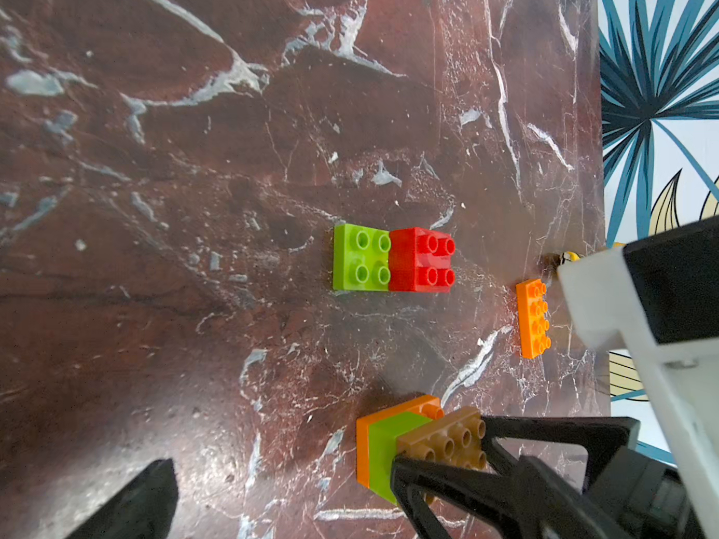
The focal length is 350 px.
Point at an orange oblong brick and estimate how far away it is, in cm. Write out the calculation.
Position in the image: (533, 307)
Edges: (530, 279), (537, 356)
Span in pixels = √((537 - 530)² + (356 - 279)²) = 77 px
Actual span ≈ 6.7 cm
Depth = focal length × actual span / span in pixels = 350 × 6.7 / 77 = 30.5 cm
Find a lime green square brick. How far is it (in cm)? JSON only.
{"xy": [360, 244], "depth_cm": 18.3}
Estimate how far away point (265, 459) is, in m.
0.16
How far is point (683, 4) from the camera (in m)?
0.48
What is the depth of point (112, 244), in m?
0.12
